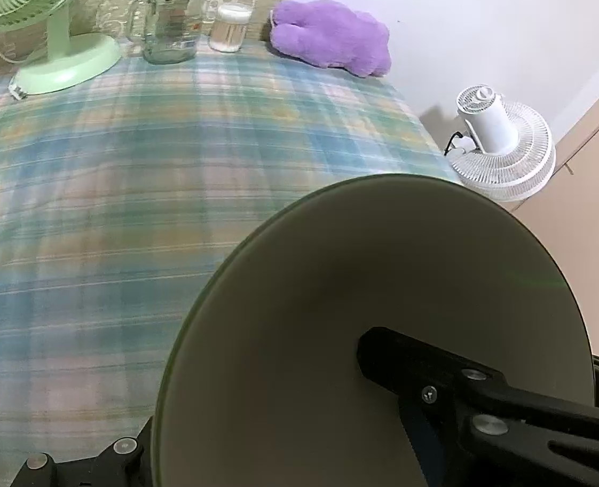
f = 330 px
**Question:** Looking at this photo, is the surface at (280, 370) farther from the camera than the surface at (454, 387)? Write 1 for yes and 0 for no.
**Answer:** 1

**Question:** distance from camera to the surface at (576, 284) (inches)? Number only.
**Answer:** 33.4

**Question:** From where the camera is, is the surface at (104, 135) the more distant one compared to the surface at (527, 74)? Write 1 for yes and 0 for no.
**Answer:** 0

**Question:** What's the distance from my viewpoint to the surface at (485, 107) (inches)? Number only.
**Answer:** 21.8

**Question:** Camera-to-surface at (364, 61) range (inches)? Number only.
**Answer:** 20.0

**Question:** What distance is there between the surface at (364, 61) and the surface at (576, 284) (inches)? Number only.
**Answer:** 40.2

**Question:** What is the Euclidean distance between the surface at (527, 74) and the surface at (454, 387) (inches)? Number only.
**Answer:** 39.7

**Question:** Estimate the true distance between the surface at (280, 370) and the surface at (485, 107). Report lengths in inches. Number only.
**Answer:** 26.9

